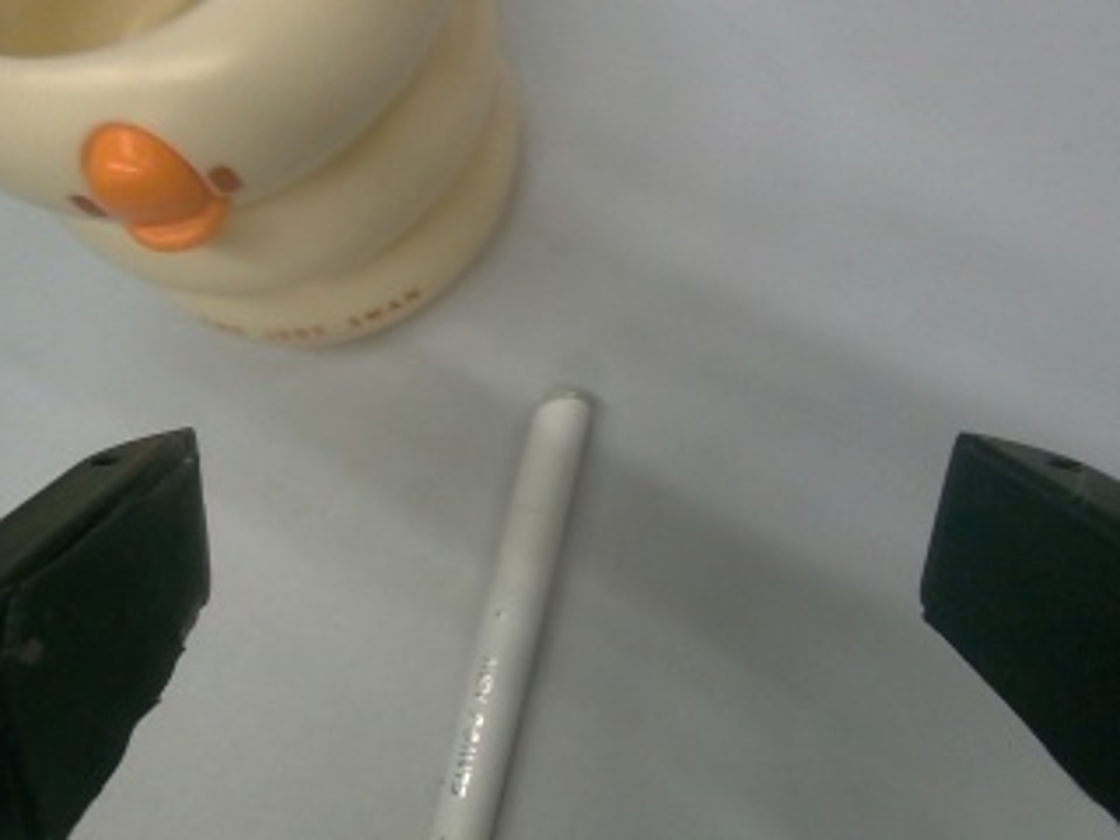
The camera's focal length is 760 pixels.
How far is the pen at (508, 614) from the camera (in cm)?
16.5
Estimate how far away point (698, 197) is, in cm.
19.1
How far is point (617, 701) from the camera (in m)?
0.168
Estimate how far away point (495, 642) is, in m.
0.167
